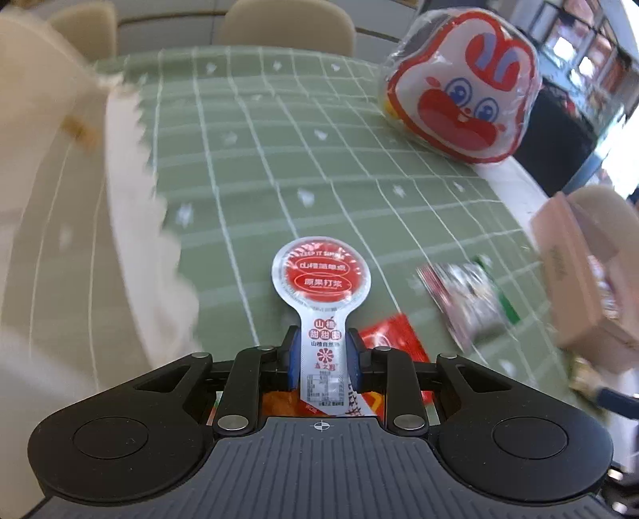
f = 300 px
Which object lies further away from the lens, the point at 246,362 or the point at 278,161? The point at 278,161
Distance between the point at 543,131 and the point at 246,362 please Roughly 221.4 centimeters
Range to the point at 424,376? Roughly 8.8 centimeters
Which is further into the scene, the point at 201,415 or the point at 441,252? The point at 441,252
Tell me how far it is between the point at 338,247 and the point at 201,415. Roughly 13.0 centimeters
